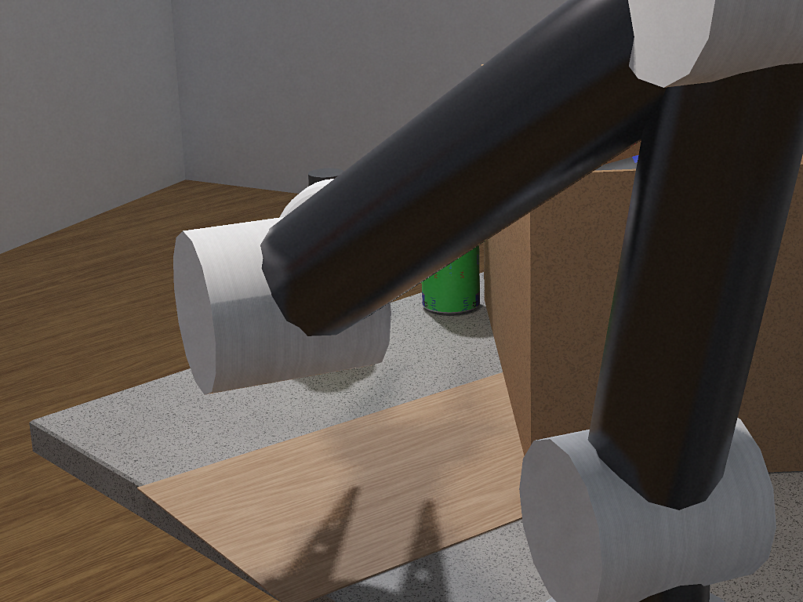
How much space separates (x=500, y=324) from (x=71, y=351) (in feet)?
8.491

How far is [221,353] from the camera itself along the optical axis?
797 mm

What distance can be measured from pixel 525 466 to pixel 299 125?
13.632 feet

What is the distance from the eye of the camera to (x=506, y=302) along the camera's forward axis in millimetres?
1176

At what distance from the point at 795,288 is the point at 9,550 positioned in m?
2.037

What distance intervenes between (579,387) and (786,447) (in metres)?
0.153

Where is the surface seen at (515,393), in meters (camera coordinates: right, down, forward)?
(0.086, 0.069, 1.135)

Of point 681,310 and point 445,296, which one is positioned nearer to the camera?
point 681,310

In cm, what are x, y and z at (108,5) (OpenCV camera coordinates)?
(-91.1, -91.8, 470.8)

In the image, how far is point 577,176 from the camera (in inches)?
27.22

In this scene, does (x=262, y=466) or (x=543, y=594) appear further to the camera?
(x=262, y=466)

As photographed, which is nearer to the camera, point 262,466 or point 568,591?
point 568,591

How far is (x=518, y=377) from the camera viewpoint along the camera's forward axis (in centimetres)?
110.6

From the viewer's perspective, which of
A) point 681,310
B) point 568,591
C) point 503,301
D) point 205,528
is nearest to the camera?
point 681,310

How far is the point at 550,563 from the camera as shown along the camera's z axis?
0.783 m

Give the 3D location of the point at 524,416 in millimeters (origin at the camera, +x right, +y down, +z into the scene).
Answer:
(87, 82, 1077)

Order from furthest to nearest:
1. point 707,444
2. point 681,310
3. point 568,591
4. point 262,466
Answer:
point 262,466 → point 568,591 → point 707,444 → point 681,310

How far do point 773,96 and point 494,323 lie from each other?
2.299ft

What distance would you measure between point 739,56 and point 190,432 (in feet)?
2.170

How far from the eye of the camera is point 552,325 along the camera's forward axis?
101.0 centimetres

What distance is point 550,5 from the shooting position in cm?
432.6

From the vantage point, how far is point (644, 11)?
611mm

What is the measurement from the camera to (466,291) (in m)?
1.364
